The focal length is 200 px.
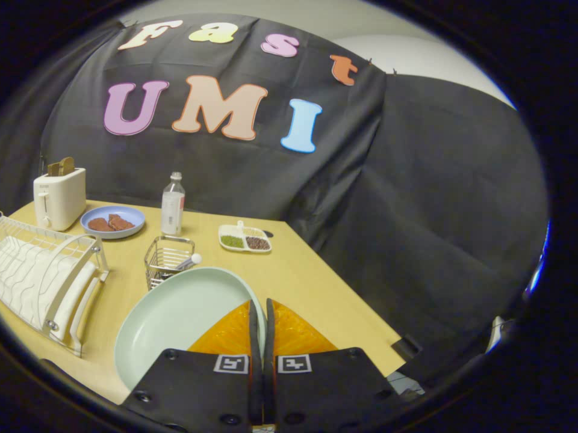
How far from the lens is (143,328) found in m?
0.140

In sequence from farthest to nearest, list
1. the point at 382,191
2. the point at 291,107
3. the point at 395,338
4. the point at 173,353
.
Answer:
the point at 382,191 > the point at 291,107 > the point at 395,338 > the point at 173,353

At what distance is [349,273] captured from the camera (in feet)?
3.294

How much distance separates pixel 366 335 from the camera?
331 mm

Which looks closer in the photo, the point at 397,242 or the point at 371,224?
the point at 397,242

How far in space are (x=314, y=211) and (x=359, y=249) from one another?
1.095 ft

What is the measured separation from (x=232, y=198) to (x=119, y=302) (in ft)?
2.217

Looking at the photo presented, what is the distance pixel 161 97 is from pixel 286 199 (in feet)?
2.649

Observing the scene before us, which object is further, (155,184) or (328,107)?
(328,107)

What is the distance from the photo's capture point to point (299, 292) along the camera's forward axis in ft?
1.415

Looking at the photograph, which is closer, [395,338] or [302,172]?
[395,338]

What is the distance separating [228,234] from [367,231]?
2.306 feet

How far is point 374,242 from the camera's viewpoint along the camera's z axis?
3.051ft

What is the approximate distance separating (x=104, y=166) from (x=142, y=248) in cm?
58.8

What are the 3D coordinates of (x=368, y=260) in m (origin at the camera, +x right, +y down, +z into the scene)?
(0.414, 0.250, 0.939)

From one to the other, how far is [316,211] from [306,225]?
94mm

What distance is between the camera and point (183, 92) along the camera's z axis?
59.5cm

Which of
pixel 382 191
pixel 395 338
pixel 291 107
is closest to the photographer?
pixel 395 338

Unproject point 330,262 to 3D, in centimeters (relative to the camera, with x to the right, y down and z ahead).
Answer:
(24.4, 30.2, 110.1)

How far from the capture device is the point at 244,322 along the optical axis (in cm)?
9.8

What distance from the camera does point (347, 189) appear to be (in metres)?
1.004

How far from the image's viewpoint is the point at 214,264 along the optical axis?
446 millimetres

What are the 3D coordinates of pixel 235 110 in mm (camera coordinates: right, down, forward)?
(-216, -534, 718)
